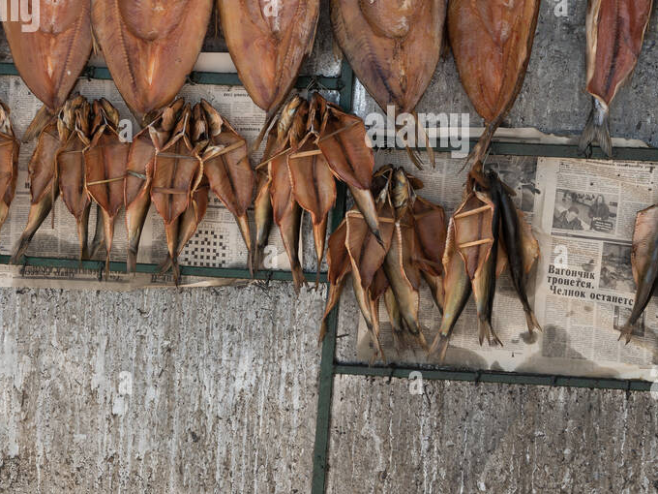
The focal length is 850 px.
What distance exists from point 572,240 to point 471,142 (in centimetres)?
55

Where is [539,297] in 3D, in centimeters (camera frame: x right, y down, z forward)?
(83, 20, 330)

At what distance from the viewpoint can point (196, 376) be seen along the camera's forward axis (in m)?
3.66

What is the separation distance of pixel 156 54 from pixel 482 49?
1290 mm

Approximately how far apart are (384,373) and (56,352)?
4.62ft

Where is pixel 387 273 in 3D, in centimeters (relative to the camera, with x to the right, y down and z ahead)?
(23, 10, 327)

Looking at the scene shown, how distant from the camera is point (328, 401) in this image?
11.5 ft

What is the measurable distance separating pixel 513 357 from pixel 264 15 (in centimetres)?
166

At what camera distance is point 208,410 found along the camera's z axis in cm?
365

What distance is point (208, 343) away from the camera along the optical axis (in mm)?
3639

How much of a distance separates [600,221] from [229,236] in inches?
59.1

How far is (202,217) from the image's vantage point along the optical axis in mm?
3493

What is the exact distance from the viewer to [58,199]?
147 inches

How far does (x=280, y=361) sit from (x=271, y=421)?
25cm

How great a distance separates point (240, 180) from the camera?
341 centimetres

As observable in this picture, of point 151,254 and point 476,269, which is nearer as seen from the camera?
point 476,269

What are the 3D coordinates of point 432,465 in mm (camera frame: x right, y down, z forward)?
(416, 868, 3453)

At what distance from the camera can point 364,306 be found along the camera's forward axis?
128 inches

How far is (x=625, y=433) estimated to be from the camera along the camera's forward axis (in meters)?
3.28
